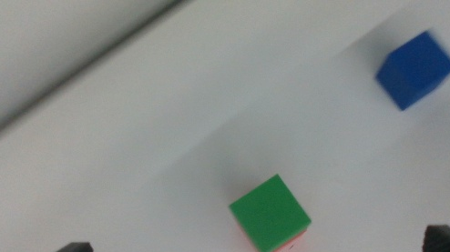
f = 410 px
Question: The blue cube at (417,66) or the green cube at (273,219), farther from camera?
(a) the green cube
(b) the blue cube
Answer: b

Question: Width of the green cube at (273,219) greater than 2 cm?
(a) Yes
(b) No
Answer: a

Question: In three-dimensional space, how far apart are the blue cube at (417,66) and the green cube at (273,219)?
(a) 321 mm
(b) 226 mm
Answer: b

